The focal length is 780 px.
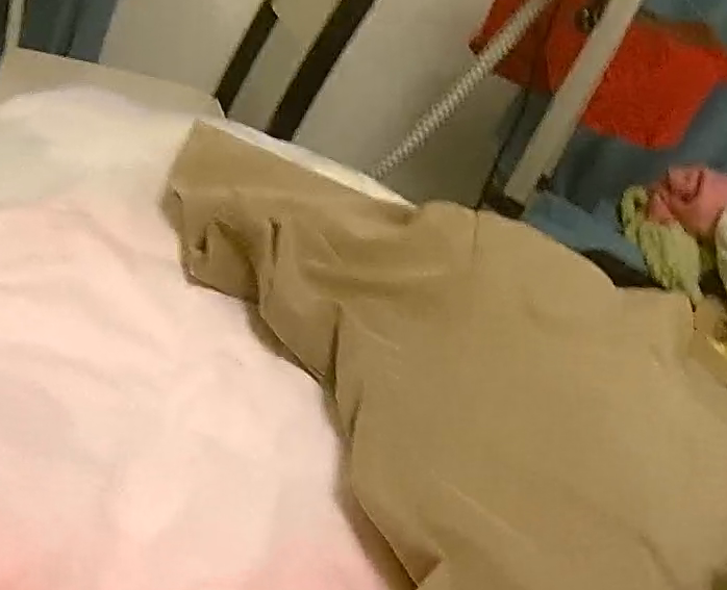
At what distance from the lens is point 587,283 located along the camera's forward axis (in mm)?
470

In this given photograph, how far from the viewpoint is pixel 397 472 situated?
0.270m

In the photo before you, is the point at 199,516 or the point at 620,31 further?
the point at 620,31

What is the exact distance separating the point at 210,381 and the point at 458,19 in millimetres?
1328

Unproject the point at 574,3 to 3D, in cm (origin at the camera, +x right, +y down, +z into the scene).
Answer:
(26.2, -38.9, 93.6)

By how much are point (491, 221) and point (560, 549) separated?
216 mm

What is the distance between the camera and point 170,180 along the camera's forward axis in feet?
1.180

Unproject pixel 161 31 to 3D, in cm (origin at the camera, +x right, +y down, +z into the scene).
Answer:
(-45.3, -60.2, 163.7)

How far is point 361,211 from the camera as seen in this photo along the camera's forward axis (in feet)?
1.300

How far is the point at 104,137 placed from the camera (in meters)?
0.406

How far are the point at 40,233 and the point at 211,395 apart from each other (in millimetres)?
111

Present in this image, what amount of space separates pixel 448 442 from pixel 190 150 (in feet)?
0.636

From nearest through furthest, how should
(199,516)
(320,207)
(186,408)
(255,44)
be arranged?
(199,516), (186,408), (320,207), (255,44)

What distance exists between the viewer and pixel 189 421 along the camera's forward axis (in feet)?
0.882

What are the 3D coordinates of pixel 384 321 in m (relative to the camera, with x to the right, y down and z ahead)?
(0.010, 0.012, 0.349)

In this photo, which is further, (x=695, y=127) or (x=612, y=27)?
(x=695, y=127)

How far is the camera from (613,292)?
478 millimetres

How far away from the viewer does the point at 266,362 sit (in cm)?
31.1

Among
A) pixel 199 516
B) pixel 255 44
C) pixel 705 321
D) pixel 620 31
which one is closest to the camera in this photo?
pixel 199 516

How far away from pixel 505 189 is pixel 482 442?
2.360 ft

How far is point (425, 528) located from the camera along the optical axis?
254 millimetres

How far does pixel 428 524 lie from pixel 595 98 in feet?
3.140

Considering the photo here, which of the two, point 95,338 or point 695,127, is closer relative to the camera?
point 95,338
